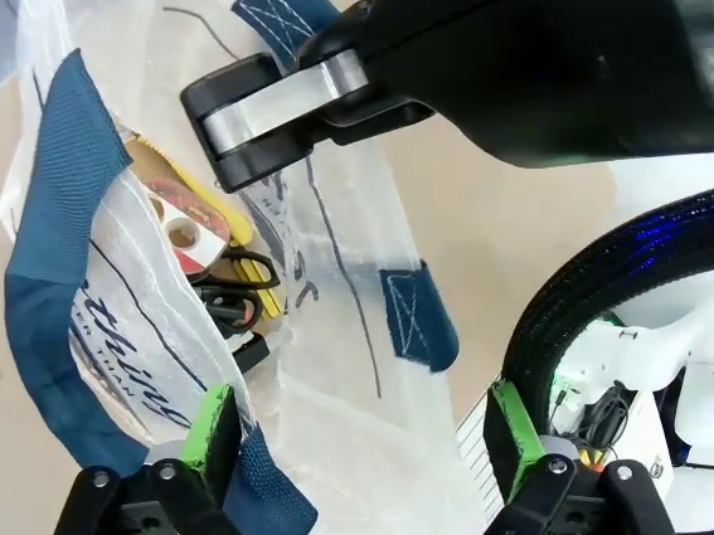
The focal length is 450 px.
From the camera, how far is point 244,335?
0.387 m

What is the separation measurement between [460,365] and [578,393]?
472 millimetres

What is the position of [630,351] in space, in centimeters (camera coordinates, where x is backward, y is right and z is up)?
(-70.8, 49.3, -14.6)

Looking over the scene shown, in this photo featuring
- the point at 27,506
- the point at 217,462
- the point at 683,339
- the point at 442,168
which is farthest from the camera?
the point at 683,339

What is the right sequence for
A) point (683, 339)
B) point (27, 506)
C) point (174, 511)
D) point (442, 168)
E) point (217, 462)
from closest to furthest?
point (174, 511), point (217, 462), point (27, 506), point (442, 168), point (683, 339)

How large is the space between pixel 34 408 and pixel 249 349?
0.204 metres

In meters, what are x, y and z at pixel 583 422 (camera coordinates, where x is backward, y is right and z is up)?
(-0.917, 0.524, -0.353)

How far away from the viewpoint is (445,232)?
20.82 inches

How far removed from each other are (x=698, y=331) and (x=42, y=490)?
0.964 meters

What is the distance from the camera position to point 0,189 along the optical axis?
0.298 metres

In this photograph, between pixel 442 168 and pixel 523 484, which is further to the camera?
pixel 442 168

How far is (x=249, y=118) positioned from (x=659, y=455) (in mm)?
1531

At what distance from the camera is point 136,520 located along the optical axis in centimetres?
8.9

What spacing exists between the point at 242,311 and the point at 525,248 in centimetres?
41.2

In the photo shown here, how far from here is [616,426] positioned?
933mm

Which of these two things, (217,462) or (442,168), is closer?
(217,462)

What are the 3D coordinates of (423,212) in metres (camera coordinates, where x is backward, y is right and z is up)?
(-0.514, 0.076, 0.064)

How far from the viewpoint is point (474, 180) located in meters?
0.557

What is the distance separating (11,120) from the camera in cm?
30.0

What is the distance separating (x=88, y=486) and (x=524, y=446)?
11.0cm

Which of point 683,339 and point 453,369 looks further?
point 683,339

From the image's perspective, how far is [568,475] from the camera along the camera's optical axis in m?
0.091

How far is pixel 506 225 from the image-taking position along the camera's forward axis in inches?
23.14
